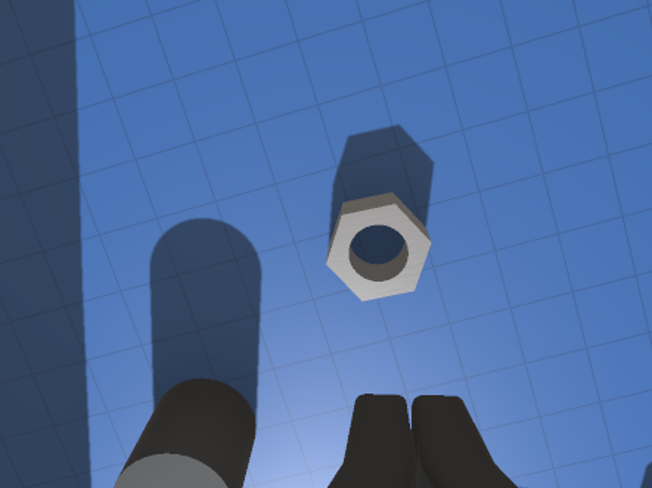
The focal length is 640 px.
1. How far forward until the jaws are level with the nut? Report lengths in inches. Number only.
4.5
2. Sideways adjustment for the cylinder? Report lengths in inches.
left: 2.5
3. How far is the cylinder beyond where the jaws currently end, along the gripper axis? Report lengths in inches. Number only.
3.1
4. Compared with the jaws, is the surface at (322,370) on the left or the right?
left
5. In this wrist-cam shot, is the surface at (214,74) on the left or the right side of the fingers?
left
6. Tell me the distance from the viewpoint to the surface at (322,370). Report lengths in inches. Number only.
9.8
7. Determine the axial distance between the fingertips and the surface at (214,74). Report lengths in inches. Number only.
5.0
